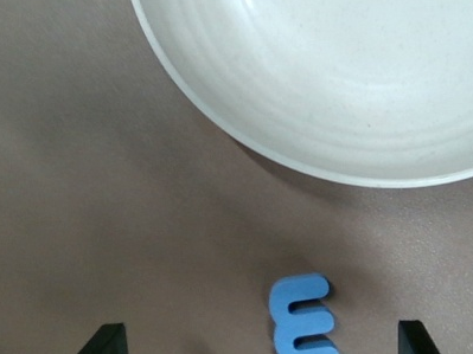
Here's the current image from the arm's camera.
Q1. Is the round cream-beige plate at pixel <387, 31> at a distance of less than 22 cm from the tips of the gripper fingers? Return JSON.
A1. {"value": true}

